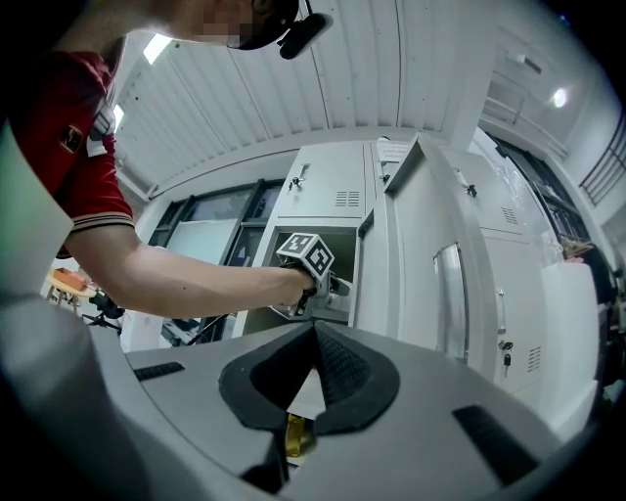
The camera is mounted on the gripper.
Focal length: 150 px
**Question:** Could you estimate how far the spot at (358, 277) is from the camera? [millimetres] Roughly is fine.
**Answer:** Roughly 315 mm.

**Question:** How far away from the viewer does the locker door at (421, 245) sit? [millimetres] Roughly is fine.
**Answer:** Roughly 148 mm.

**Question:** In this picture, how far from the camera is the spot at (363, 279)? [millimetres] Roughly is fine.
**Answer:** Roughly 303 mm.

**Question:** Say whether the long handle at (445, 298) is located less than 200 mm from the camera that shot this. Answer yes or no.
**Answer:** Yes.

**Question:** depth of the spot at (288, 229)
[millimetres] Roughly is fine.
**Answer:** Roughly 438 mm.

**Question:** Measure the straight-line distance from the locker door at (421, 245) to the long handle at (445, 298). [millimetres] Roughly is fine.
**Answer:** Roughly 72 mm.

